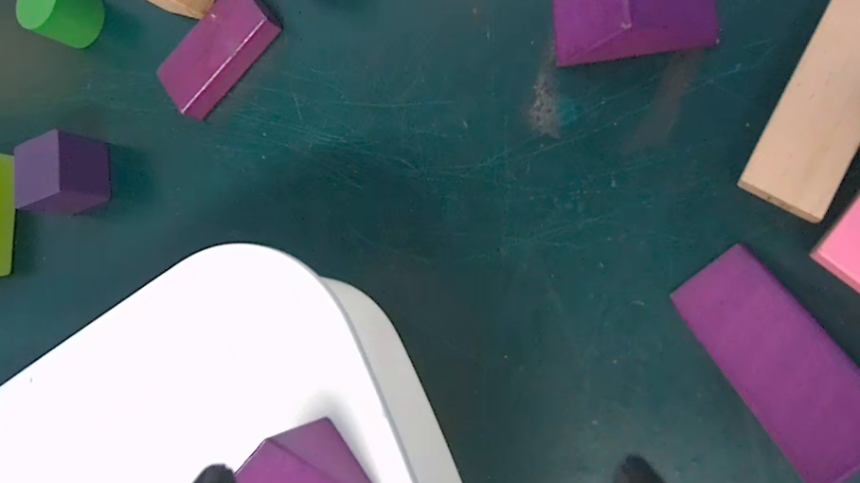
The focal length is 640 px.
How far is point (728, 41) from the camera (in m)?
0.23
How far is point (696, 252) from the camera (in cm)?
21.6
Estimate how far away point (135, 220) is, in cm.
31.4
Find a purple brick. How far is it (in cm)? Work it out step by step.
Pixel: (816, 402)
Opposite edges: (746, 402), (828, 336)
Span in the image = sqrt((828 - 746)^2 + (402 - 336)^2) = 105 px
Physical span ≈ 2.9 cm
Depth = focal length * physical span / span in the image = 640 * 2.9 / 105 = 17.7 cm
